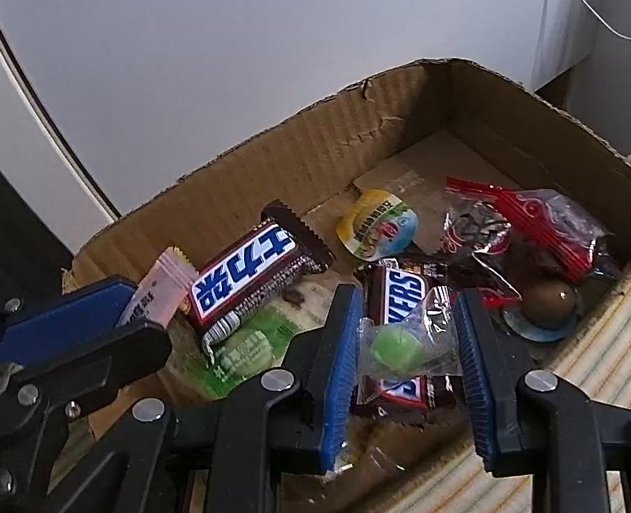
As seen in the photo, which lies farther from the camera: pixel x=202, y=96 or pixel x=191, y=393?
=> pixel x=202, y=96
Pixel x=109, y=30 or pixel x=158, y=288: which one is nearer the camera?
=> pixel x=158, y=288
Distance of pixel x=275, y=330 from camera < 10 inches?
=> yep
